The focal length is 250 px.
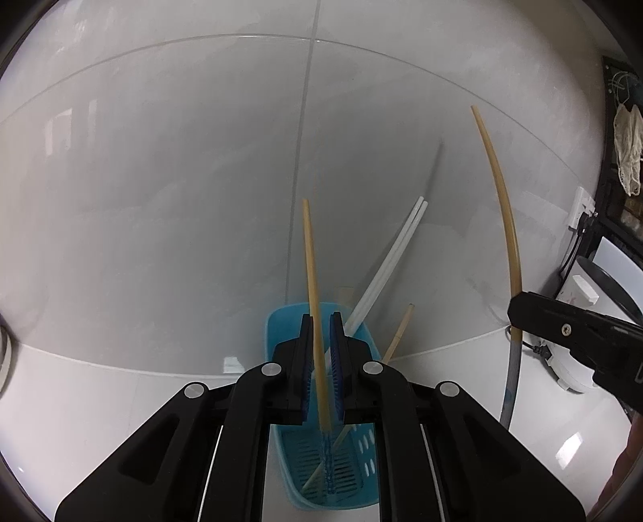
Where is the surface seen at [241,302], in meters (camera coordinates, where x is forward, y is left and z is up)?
(0.204, 0.067, -0.033)

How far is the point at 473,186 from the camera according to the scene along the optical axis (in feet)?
0.632

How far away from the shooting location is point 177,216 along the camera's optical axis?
15.4 centimetres

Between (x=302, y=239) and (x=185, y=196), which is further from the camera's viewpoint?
(x=302, y=239)

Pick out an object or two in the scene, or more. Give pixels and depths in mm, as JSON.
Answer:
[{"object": "tan chopstick", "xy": [400, 329], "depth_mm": 274}, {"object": "blue slotted utensil basket", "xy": [281, 333], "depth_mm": 193}]

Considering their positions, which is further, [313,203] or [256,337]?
[256,337]

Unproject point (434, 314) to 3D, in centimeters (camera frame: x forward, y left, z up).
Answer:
(27.6, -14.2, -6.2)

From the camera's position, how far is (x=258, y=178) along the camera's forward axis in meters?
0.155

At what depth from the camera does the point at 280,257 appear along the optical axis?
0.624ft

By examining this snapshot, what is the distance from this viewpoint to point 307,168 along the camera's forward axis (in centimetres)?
15.8

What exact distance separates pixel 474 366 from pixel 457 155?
0.955 feet

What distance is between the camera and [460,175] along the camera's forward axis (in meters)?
0.184

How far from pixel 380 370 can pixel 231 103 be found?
16.3 centimetres

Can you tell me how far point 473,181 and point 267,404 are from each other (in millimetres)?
236

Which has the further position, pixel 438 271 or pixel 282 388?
pixel 438 271

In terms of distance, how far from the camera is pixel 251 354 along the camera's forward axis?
24.2 centimetres

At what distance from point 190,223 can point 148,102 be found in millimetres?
95

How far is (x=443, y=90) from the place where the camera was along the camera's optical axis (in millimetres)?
140
